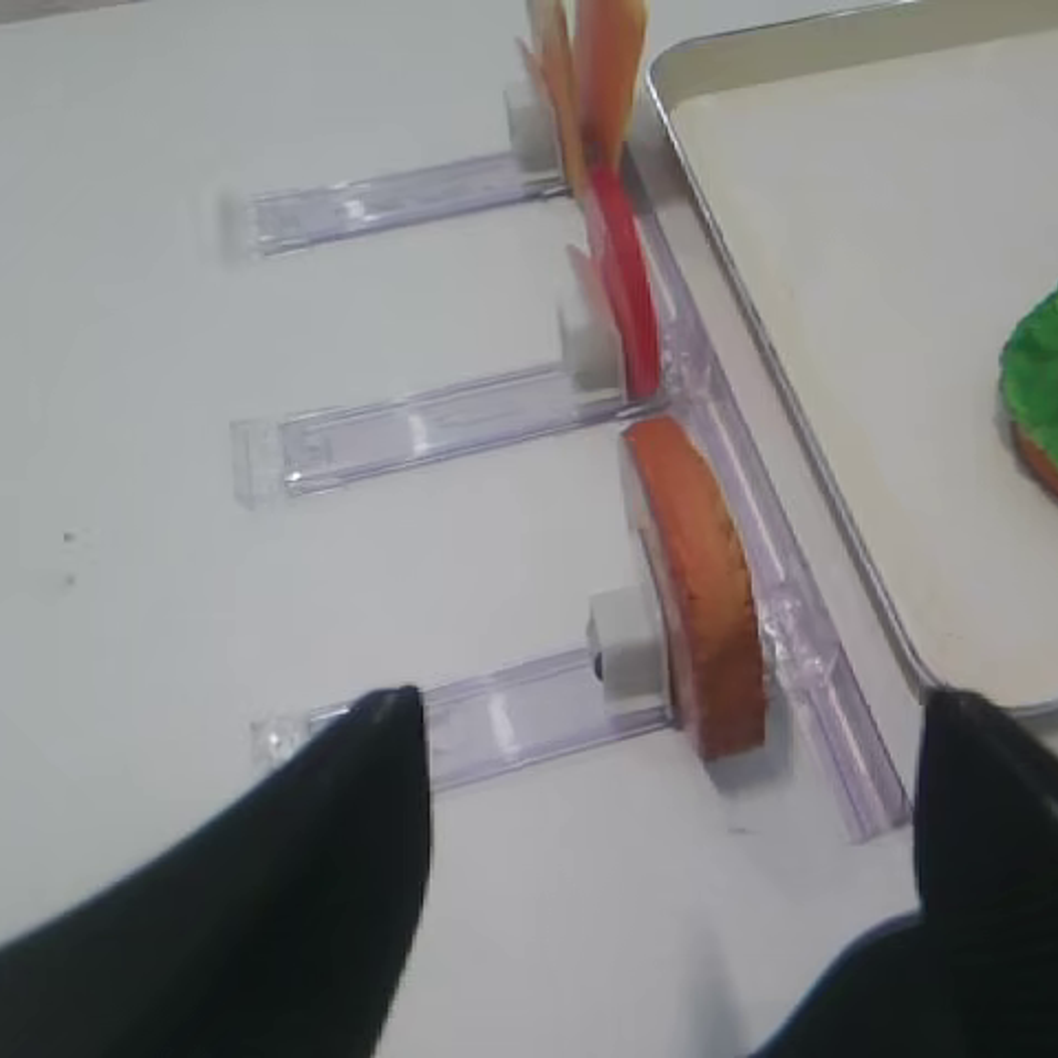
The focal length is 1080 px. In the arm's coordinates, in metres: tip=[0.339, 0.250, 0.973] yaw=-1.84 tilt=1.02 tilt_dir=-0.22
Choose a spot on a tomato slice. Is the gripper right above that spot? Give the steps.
Tomato slice: pixel (616, 252)
Going straight down, the gripper lands at: (722, 1051)
Error right in the picture: about -0.025 m
Error up in the picture: about 0.222 m
Picture right, in the arm's axes = (cos(yaw), sin(yaw)) = (cos(-1.84), sin(-1.84)) = (-0.266, -0.964)
Picture up, in the arm's axes = (-sin(yaw), cos(yaw)) = (0.964, -0.266)
Move = error right * picture right + error up * picture up = -0.025 * (-0.266, -0.964) + 0.222 * (0.964, -0.266) = (0.221, -0.035) m
New position = tip + move = (0.339, 0.250) + (0.221, -0.035) = (0.560, 0.215) m
Distance to move = sqrt(0.221^2 + (-0.035)^2) = 0.224 m
Lined up (within 0.02 m)? 0.224 >= 0.02, so no
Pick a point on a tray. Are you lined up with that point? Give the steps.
Tray: pixel (907, 166)
Going straight down, the gripper lands at: (722, 1051)
Error right in the picture: about 0.096 m
Error up in the picture: about 0.355 m
Picture right, in the arm's axes = (cos(yaw), sin(yaw)) = (cos(-1.84), sin(-1.84)) = (-0.266, -0.964)
Picture up, in the arm's axes = (-sin(yaw), cos(yaw)) = (0.964, -0.266)
Move = error right * picture right + error up * picture up = 0.096 * (-0.266, -0.964) + 0.355 * (0.964, -0.266) = (0.317, -0.187) m
New position = tip + move = (0.339, 0.250) + (0.317, -0.187) = (0.656, 0.063) m
Distance to move = sqrt(0.317^2 + (-0.187)^2) = 0.368 m
Lined up (within 0.02 m)? 0.368 >= 0.02, so no
